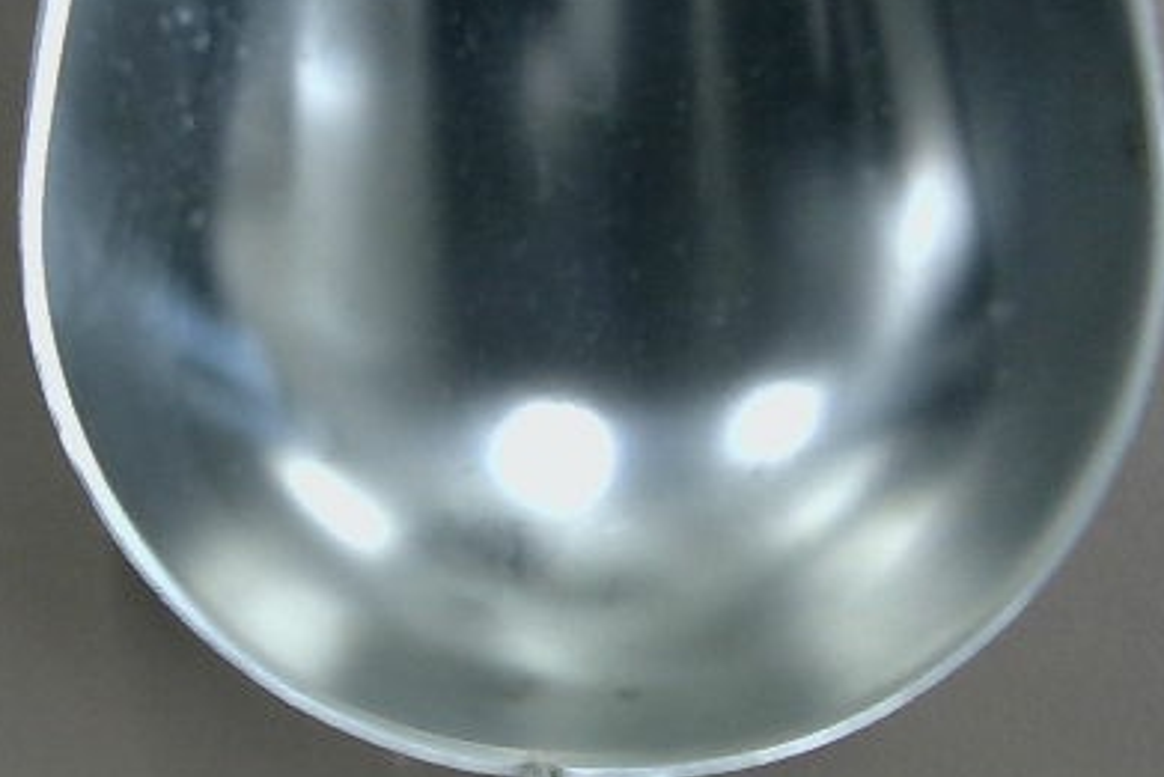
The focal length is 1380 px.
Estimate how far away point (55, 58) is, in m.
0.133
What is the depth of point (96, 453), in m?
0.126
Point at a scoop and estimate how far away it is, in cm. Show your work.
Pixel: (596, 144)
Opposite edges: (52, 410), (1135, 410)
Span in pixels = 1135 − 52 = 1083 px
Real span ≈ 10.4 cm
Distance from the camera = focal length × real span / span in pixels = 1380 × 10.4 / 1083 = 13.3 cm
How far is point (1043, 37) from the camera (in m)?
0.145
